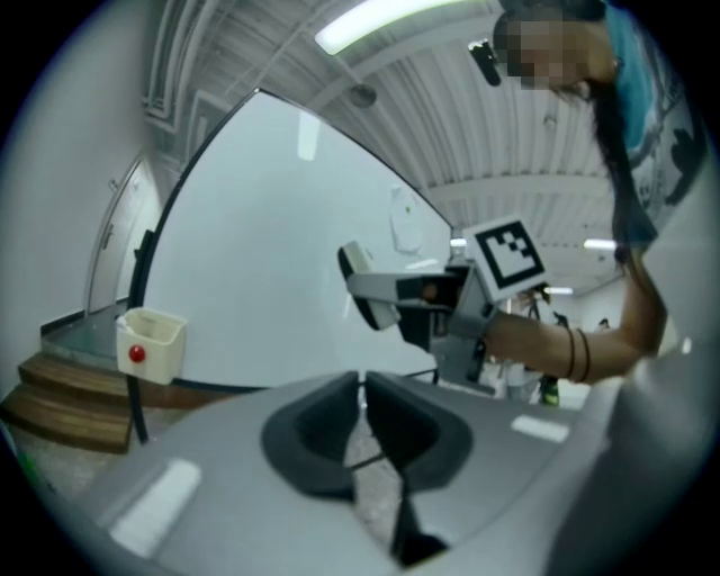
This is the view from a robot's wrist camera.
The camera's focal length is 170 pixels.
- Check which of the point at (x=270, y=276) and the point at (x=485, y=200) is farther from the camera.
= point at (x=485, y=200)
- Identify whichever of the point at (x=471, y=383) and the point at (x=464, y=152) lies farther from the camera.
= point at (x=464, y=152)
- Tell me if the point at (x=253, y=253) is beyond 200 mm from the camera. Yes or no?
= Yes.
